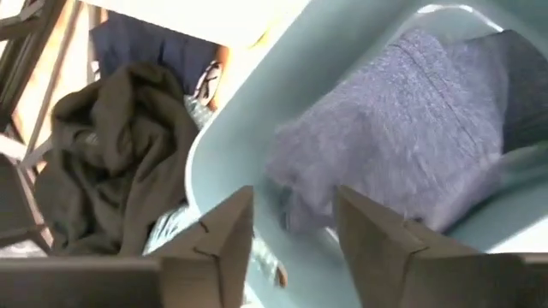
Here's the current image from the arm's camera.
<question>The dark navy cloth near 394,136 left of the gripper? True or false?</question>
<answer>false</answer>
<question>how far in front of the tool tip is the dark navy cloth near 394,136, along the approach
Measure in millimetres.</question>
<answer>approx. 67 mm</answer>
